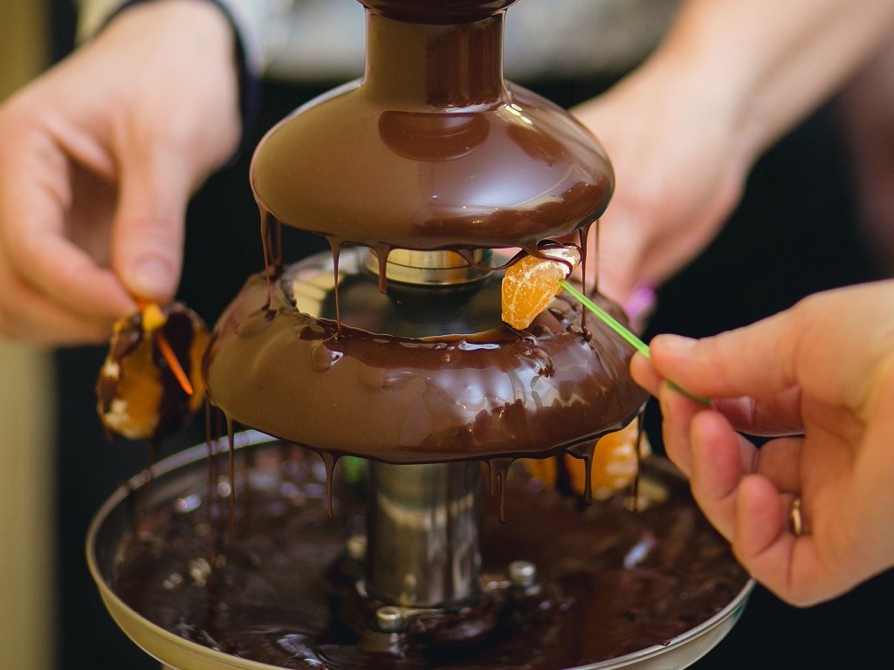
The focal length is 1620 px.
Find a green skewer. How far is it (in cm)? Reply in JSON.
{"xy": [627, 337], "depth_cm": 52.9}
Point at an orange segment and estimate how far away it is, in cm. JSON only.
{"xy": [601, 468], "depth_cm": 60.9}
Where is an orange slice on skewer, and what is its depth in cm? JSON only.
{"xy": [152, 372], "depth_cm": 60.8}
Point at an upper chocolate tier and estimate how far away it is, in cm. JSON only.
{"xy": [434, 145], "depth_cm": 50.0}
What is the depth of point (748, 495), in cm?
49.1
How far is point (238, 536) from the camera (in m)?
0.619
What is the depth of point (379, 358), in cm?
50.7
